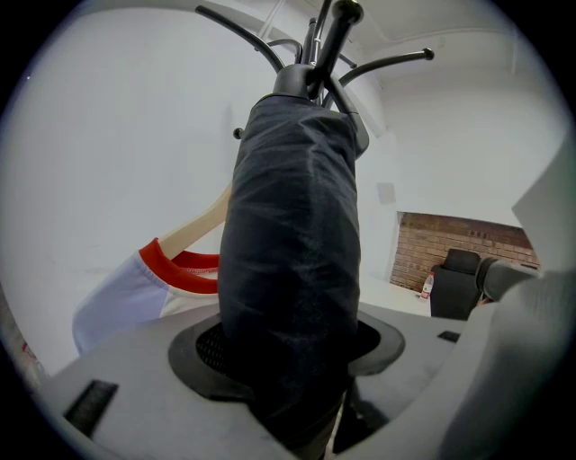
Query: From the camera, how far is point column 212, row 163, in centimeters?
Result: Approx. 34.4 centimeters
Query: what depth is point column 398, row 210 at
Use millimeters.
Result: Approx. 1092 millimeters
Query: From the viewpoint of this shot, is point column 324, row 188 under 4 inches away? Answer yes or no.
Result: Yes
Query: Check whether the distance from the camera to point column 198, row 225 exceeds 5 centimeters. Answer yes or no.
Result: Yes
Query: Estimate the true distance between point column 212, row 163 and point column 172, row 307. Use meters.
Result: Approx. 0.382 meters
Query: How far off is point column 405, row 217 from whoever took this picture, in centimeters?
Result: Approx. 113.6 centimeters
